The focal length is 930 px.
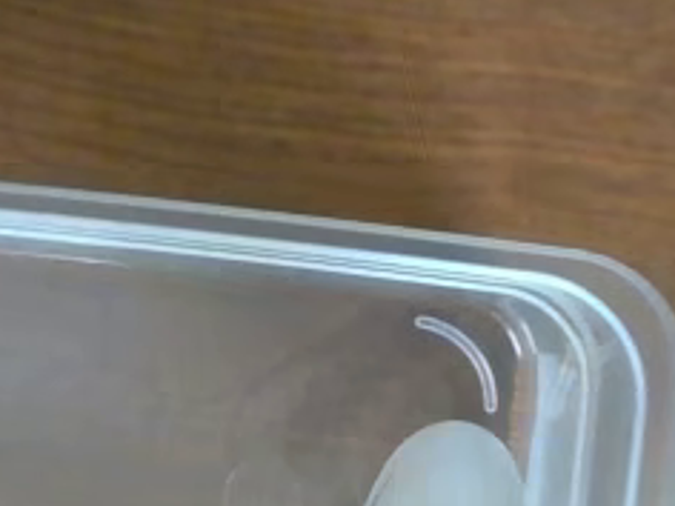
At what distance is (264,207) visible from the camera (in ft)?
0.805

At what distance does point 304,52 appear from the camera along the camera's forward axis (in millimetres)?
246

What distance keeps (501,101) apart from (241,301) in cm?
8.6

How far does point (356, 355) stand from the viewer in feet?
0.796

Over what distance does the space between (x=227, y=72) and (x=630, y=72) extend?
0.344 ft

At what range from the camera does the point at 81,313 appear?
0.814 feet

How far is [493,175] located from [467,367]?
5.0 cm

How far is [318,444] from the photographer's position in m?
0.242

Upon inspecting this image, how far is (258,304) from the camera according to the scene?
0.245 metres

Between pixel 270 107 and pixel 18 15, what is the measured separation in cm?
7.0

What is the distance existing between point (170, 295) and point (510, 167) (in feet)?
0.312

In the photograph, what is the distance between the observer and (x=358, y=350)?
0.796 ft

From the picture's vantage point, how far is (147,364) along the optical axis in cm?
24.6

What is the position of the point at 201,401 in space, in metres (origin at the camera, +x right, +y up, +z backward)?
(-0.035, -0.039, -0.245)

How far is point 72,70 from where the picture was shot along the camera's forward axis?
0.822 ft

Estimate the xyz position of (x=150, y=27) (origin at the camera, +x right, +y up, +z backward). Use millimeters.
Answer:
(-48, 59, -249)

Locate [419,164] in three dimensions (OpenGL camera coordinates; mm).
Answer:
(22, 23, -243)

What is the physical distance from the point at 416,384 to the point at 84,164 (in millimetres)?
104
